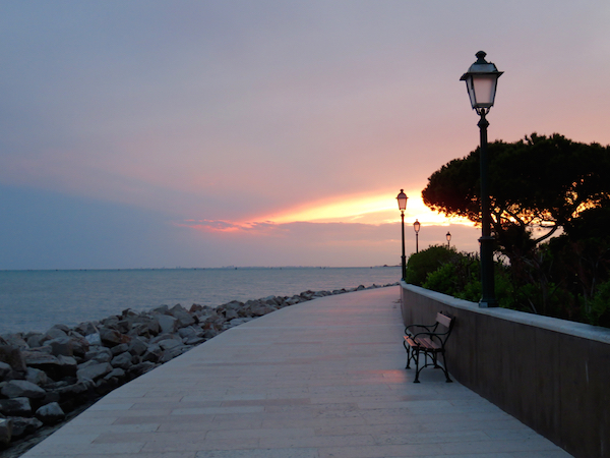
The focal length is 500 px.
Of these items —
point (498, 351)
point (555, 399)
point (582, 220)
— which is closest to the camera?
point (555, 399)

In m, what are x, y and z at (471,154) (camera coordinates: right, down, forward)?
(8.79, -3.95, 26.53)

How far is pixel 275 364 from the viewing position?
8.28 meters

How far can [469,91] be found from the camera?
656 cm

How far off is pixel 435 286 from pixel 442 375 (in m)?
3.96

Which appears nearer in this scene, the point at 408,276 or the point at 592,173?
the point at 408,276

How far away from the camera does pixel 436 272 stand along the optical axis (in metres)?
11.2

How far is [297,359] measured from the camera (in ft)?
28.6

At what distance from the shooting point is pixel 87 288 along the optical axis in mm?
73562

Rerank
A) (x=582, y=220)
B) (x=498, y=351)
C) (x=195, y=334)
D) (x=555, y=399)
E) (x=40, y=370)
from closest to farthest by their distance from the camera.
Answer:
(x=555, y=399) < (x=498, y=351) < (x=40, y=370) < (x=195, y=334) < (x=582, y=220)

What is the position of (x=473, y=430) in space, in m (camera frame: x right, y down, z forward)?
(1.62, 1.93, 4.83)

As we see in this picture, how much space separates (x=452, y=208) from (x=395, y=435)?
2418cm

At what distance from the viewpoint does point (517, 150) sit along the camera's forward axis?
23.8m

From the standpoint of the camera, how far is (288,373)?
7613 millimetres

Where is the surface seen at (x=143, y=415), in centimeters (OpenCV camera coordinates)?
(-176, 204, 548)

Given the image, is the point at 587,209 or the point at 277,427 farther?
the point at 587,209

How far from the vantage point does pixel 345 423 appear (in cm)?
507

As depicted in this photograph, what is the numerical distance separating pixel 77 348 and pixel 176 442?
9.29 m

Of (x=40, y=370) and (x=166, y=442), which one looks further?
(x=40, y=370)

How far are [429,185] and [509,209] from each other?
213 inches

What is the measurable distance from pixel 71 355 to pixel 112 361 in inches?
55.6

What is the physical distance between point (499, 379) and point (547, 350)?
1.22 m

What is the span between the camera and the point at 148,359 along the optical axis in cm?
1129
